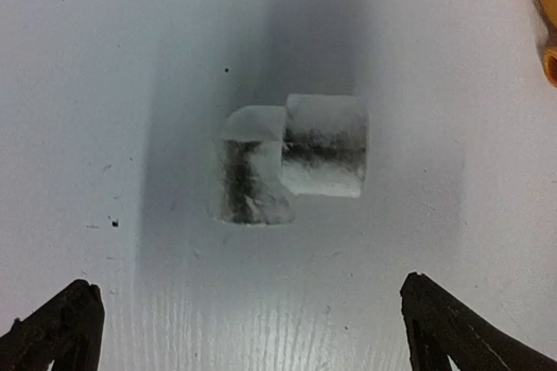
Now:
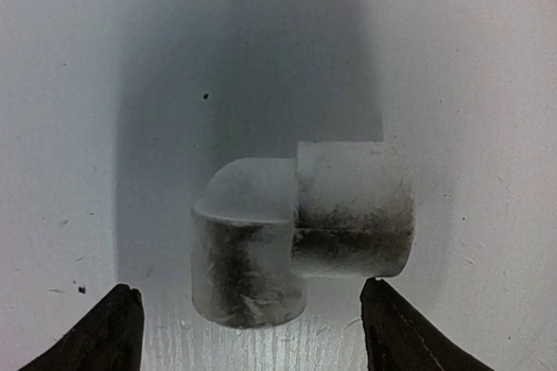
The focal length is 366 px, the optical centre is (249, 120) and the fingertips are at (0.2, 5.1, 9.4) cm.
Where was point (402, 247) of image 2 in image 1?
[360, 160]
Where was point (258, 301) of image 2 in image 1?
[256, 201]
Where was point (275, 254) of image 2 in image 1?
[269, 165]
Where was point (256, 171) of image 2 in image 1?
[259, 112]
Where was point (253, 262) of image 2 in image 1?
[253, 169]
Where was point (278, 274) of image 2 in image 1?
[271, 181]
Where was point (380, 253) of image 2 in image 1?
[344, 165]
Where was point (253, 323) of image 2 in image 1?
[251, 220]
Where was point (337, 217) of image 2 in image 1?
[312, 135]
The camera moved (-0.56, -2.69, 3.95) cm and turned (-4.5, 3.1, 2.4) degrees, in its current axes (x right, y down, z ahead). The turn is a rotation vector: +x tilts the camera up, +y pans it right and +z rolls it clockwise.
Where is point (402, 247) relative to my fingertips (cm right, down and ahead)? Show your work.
In image 1: (360, 160)
Lens distortion: too large to triangulate
Depth by eye ≈ 7.7 cm
Right of the camera ≈ 3.6 cm
Down from the camera ≈ 3.0 cm
Offset = (right, down, depth) - fingertips = (3.6, 3.0, 7.7) - (0.2, 5.1, 9.4) = (3.4, -2.1, -1.7) cm
Would the fingertips close on that exact spot? no
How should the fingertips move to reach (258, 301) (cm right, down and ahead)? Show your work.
In image 1: (256, 201)
Lens distortion: too large to triangulate
Depth by eye ≈ 8.3 cm
Right of the camera ≈ 0.2 cm
Down from the camera ≈ 4.5 cm
Offset = (right, down, depth) - fingertips = (0.2, 4.5, 8.3) - (0.2, 5.1, 9.4) = (0.0, -0.6, -1.1) cm
Would the fingertips close on that exact spot? maybe
